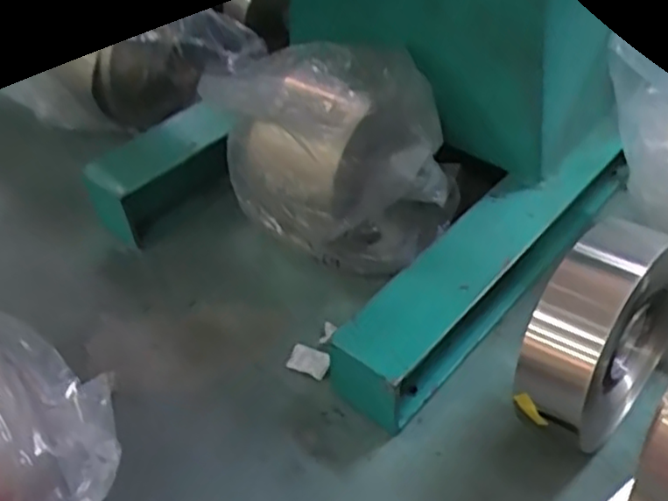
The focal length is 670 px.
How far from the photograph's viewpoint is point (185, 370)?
85.5 cm

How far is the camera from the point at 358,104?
0.858 m

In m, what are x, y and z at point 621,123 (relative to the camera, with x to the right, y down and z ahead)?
(0.394, -0.174, 0.902)

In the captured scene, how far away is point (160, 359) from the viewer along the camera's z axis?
0.855 meters

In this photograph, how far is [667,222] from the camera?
823mm

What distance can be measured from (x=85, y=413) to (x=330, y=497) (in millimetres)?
266

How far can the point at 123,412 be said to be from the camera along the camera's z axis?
81.5 centimetres

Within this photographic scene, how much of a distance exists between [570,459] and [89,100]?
88.9cm

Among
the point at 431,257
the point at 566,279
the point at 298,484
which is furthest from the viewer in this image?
the point at 431,257

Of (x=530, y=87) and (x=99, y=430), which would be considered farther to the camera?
(x=530, y=87)

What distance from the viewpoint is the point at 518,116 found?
87.6cm

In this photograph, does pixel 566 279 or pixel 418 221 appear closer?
pixel 566 279

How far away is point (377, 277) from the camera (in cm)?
92.6

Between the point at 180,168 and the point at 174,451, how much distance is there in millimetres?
429

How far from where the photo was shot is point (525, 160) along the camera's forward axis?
0.908 metres

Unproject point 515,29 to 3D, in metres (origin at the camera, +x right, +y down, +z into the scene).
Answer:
(0.220, -0.269, 0.806)

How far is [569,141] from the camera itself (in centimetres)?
90.8

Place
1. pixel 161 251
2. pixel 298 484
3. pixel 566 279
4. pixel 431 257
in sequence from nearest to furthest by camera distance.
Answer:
pixel 566 279 < pixel 298 484 < pixel 431 257 < pixel 161 251

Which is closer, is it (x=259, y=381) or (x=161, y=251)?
(x=259, y=381)

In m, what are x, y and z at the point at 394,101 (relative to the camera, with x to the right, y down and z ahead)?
(0.078, -0.193, 0.866)

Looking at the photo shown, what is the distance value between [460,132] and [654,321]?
0.347m

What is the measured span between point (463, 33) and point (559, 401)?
46.0cm

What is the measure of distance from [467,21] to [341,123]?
0.650 ft
